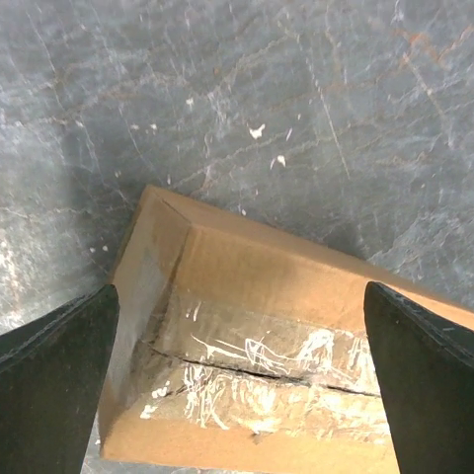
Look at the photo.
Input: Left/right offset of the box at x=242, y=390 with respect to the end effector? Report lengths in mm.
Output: 1 millimetre to the right
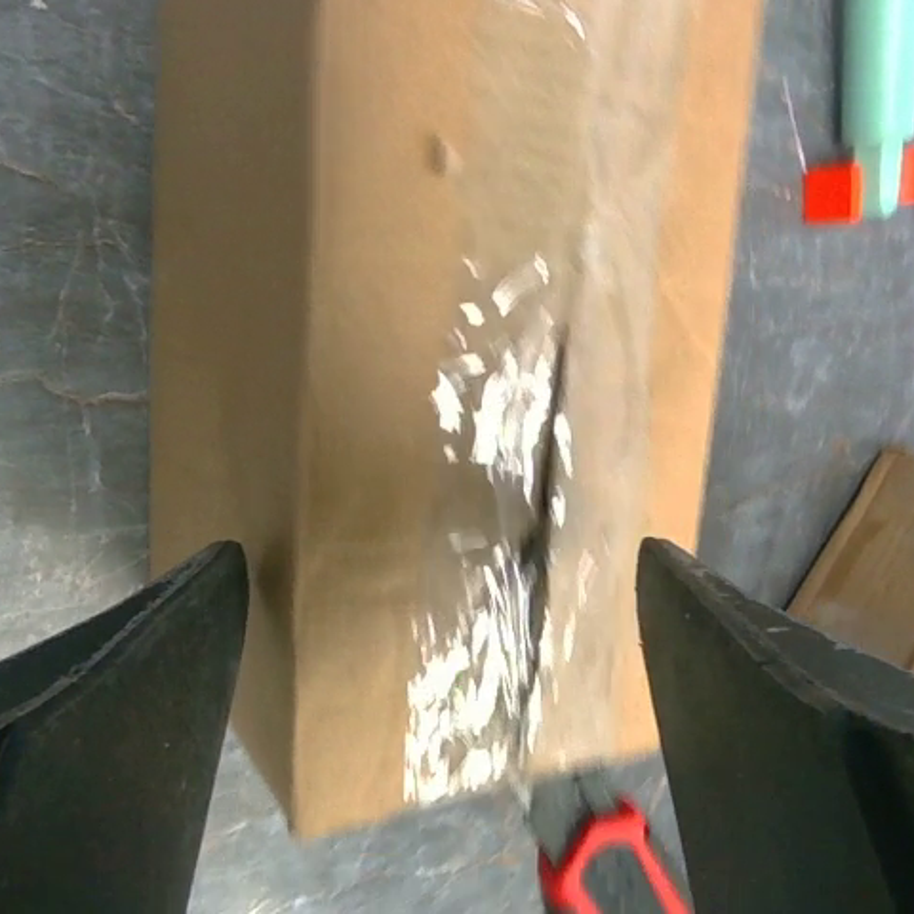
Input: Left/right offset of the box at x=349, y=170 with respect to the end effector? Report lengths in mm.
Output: 13 millimetres to the left
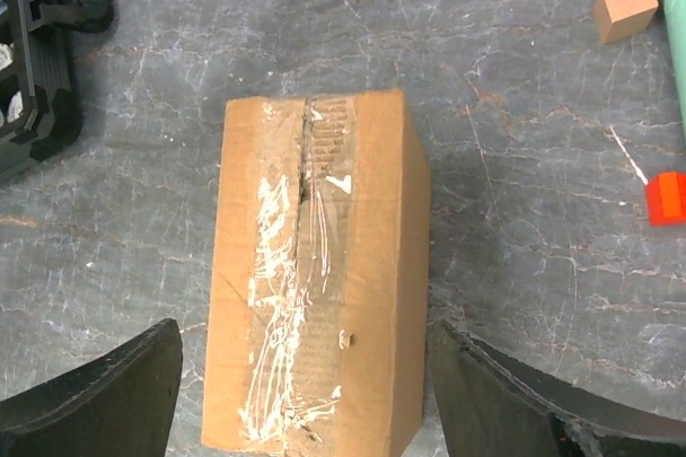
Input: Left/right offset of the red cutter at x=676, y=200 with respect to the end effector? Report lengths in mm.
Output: 203 millimetres to the right
